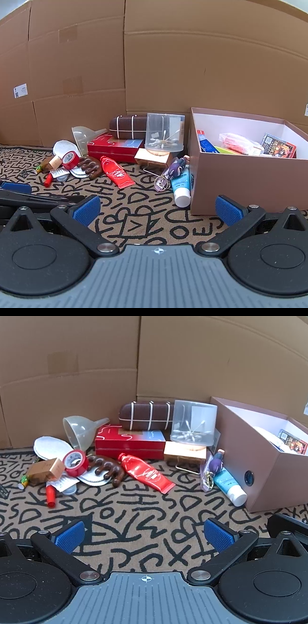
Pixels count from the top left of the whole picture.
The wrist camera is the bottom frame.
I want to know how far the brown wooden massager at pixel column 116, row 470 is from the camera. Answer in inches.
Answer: 13 inches
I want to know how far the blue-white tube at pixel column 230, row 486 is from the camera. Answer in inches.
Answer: 12 inches
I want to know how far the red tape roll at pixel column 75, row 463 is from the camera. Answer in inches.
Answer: 13 inches
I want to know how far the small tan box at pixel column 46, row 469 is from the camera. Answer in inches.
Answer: 11 inches
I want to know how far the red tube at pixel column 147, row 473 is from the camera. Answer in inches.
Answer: 13 inches
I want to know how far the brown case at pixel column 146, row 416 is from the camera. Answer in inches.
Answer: 16 inches
